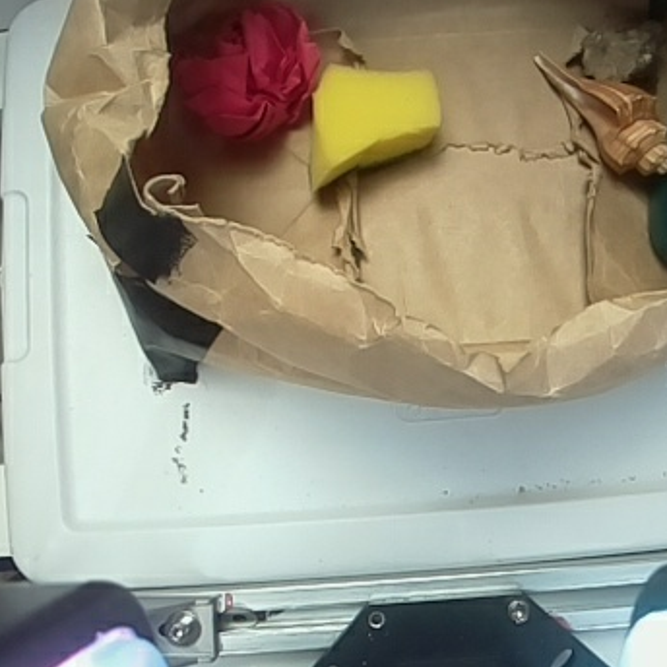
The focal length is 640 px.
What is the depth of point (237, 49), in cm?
25.3
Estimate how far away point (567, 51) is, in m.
0.295
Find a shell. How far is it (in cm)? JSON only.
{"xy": [619, 111], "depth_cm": 26.4}
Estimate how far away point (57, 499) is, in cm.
28.9
